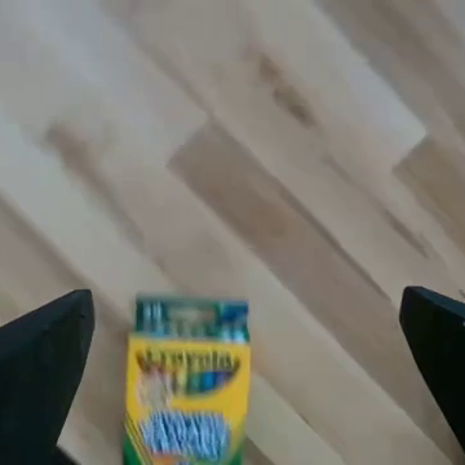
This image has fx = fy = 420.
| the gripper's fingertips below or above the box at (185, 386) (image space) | above |
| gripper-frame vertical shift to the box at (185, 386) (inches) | down: 4 |
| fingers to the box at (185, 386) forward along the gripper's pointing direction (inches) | 4 |
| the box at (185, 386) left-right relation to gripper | left |
